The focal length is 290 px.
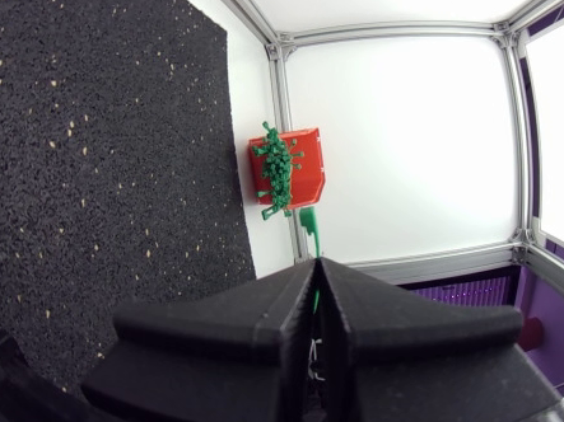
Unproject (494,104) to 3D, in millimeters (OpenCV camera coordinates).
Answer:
(645, -319, 663)

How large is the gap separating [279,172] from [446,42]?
0.691 metres

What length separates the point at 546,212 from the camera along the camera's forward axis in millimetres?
592

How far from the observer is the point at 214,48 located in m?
0.394

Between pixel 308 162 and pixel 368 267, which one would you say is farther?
pixel 368 267

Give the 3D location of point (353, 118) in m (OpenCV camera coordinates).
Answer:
(0.203, -0.266, 0.784)

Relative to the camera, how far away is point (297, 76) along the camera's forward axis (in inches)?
31.16

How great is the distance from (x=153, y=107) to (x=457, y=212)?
0.850m

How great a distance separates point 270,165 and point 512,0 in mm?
767

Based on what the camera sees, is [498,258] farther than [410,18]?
Yes

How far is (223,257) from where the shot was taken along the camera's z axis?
39.7cm

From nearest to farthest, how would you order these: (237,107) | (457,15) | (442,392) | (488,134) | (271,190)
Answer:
(442,392), (271,190), (237,107), (457,15), (488,134)

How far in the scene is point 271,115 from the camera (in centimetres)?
76.4

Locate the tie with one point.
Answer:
(312, 230)

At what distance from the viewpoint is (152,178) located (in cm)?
26.2

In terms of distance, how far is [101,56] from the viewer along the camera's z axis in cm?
18.2

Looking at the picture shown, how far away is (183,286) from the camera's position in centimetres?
29.7

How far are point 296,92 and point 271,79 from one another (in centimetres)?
8.3
